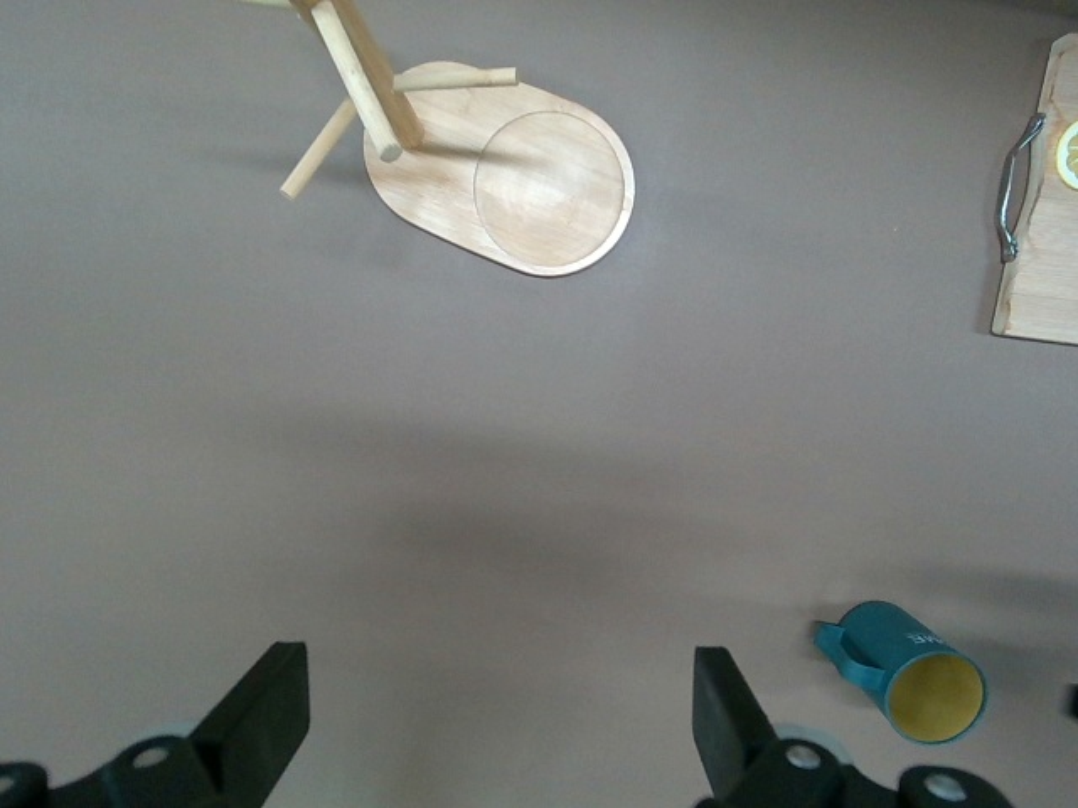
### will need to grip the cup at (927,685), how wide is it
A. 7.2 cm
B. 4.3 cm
A

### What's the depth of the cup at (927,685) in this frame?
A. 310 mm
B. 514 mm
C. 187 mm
B

